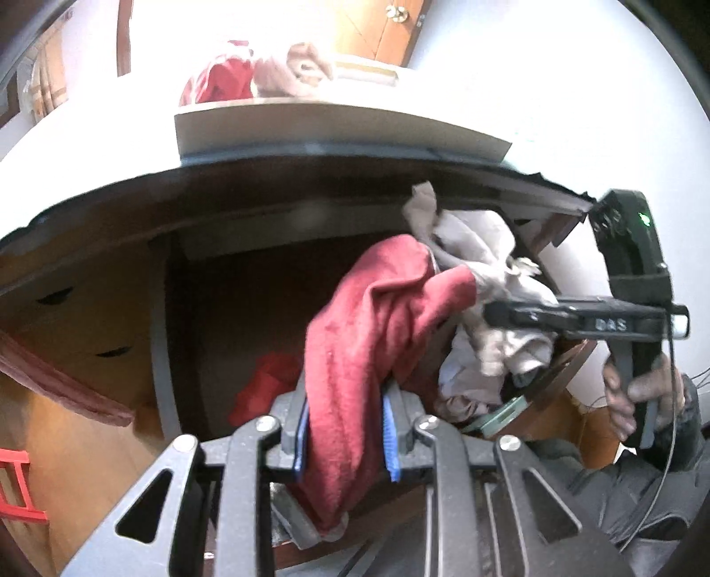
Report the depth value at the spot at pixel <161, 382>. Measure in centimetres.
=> 15.1 centimetres
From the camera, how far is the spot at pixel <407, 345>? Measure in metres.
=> 0.110 metres
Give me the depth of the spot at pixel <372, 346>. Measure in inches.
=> 3.8 inches
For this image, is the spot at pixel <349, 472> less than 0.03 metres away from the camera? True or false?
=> False
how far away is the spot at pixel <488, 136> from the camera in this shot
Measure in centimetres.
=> 20.1 centimetres
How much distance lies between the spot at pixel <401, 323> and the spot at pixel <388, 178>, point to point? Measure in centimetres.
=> 14.6 centimetres
